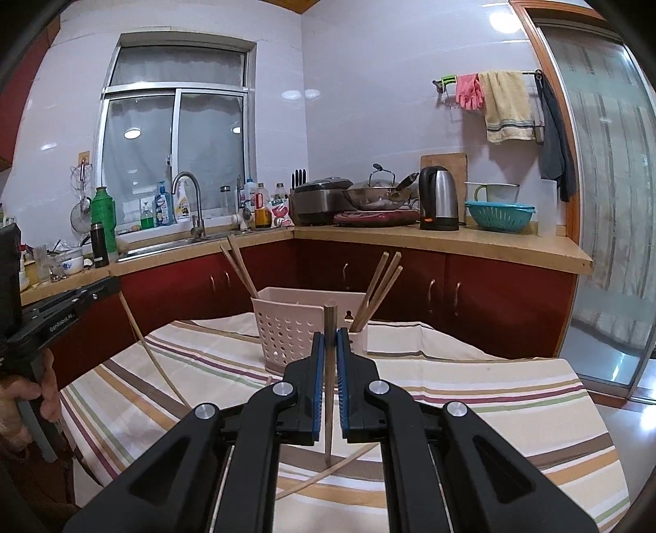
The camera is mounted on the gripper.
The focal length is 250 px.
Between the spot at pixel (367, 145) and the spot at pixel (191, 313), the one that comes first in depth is the spot at pixel (191, 313).
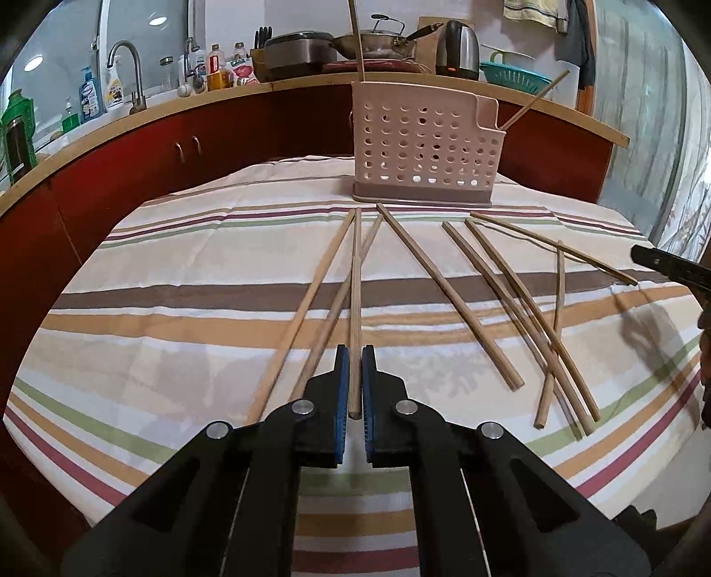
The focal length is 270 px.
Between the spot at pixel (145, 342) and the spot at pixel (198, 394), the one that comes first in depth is the spot at pixel (198, 394).
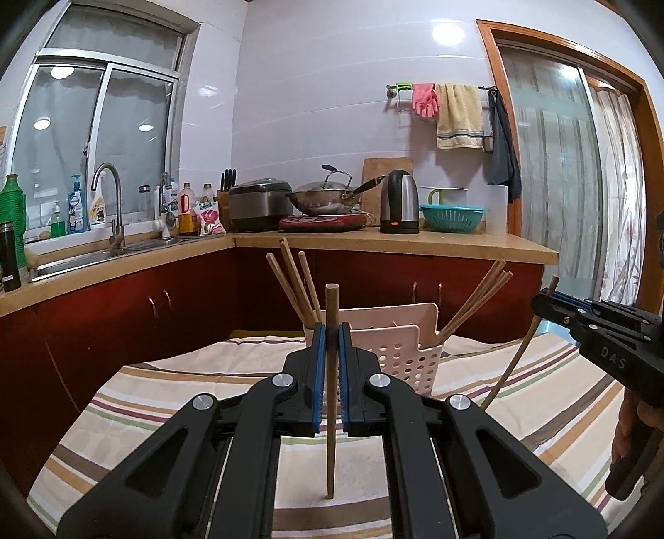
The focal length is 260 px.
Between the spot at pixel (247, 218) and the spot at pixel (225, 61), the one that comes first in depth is the spot at pixel (247, 218).
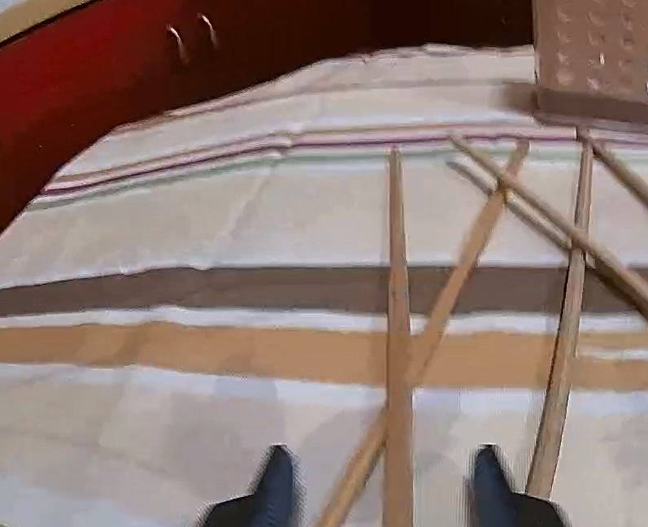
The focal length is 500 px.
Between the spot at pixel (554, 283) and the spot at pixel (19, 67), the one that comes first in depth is the spot at pixel (554, 283).
